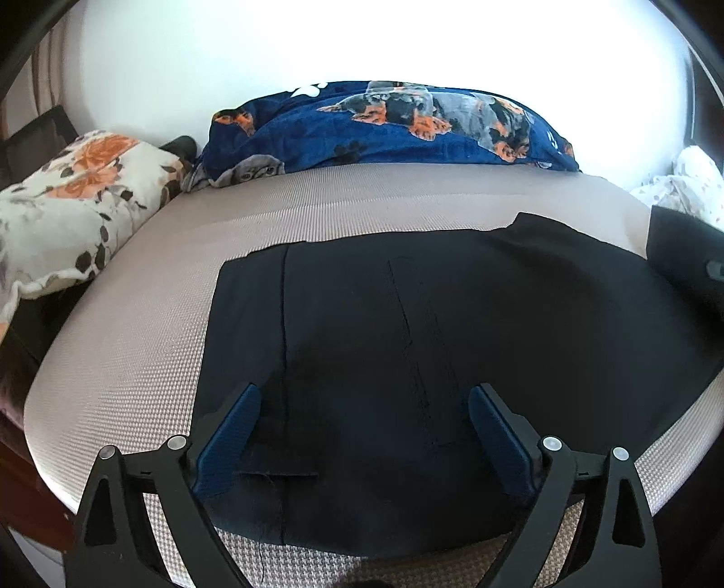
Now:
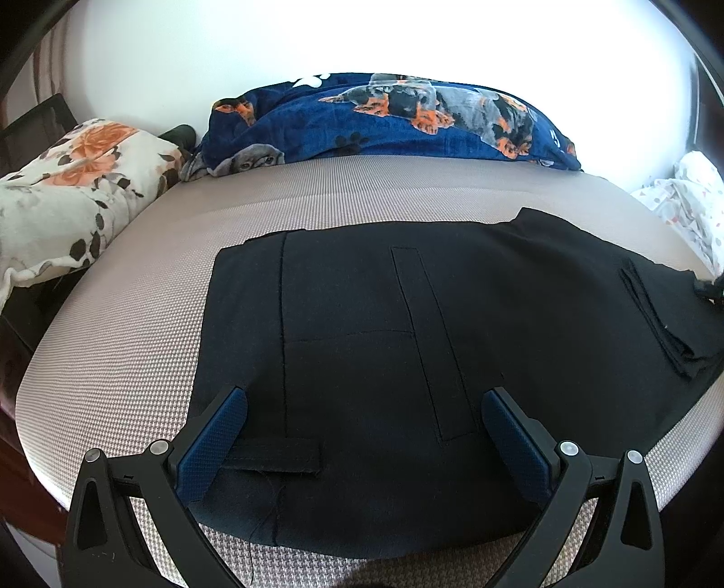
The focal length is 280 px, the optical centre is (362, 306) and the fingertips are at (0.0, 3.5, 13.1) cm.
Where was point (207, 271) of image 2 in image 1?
[211, 283]
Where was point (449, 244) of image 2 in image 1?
[443, 256]
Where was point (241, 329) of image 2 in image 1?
[244, 343]
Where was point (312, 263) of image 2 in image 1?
[312, 274]
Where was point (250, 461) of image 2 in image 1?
[257, 465]
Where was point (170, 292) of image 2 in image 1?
[175, 304]
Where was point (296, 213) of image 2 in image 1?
[297, 224]
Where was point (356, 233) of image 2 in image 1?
[356, 244]
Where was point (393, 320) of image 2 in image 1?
[390, 329]
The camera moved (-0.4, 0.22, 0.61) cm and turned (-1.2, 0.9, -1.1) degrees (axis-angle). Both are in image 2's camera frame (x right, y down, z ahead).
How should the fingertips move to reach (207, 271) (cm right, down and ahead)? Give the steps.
In image 1: (211, 283)
Lens distortion: too large to triangulate
Depth ≈ 21.2 cm
Right of the camera ≈ -13.2 cm
Down from the camera ≈ -3.0 cm
From the fingertips = (right, down, depth) - fingertips = (-13.2, -3.0, 21.2) - (0.0, 3.5, 13.1) = (-13.2, -6.5, 8.1) cm
Is that point where the fingertips would close? no
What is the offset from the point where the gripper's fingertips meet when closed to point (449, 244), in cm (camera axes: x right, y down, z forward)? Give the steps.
In image 1: (443, 256)
Lens distortion: small
Corrected for the turn = (443, 256) rotated by (1.2, -0.9, 1.1) degrees = (440, 252)
Shift in x = 440 - 449 = -9 px, too small to triangulate
Depth ≈ 18.0 cm
Right of the camera ≈ 5.9 cm
Down from the camera ≈ -4.2 cm
From the fingertips = (right, down, depth) - fingertips = (5.9, -4.2, 18.0) - (0.0, 3.5, 13.1) = (5.9, -7.7, 4.9) cm
Is that point where the fingertips would close? no
